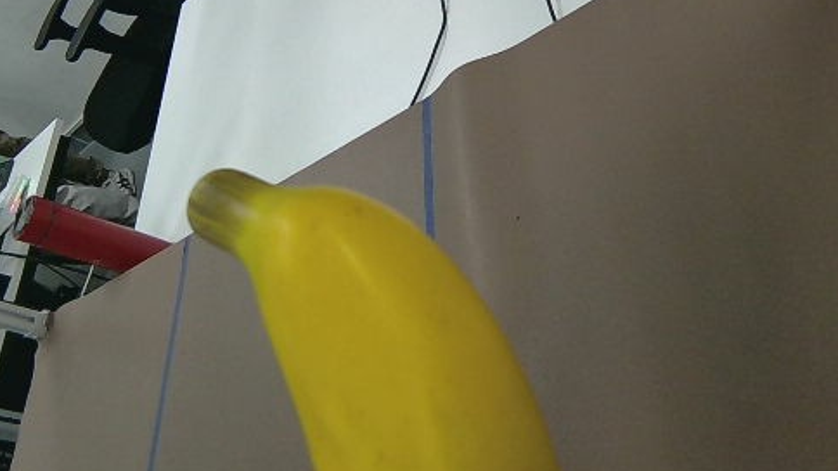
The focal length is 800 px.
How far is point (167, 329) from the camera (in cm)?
90.9
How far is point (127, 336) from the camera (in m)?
0.978
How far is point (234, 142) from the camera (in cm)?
120.8
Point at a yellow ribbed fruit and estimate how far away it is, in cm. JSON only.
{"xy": [419, 414], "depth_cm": 12.2}
